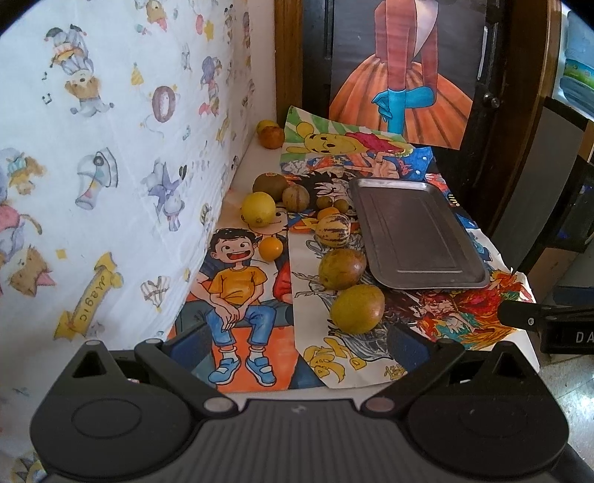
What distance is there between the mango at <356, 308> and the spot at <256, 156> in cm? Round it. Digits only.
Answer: 50
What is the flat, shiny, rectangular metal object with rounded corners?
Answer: A metal tray
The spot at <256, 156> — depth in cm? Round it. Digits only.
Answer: 64
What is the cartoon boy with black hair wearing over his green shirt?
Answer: His shirt is orange, not green.
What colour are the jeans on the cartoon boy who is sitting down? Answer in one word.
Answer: Blue
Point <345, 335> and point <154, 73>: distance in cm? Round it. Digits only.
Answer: 33
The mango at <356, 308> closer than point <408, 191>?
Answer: yep
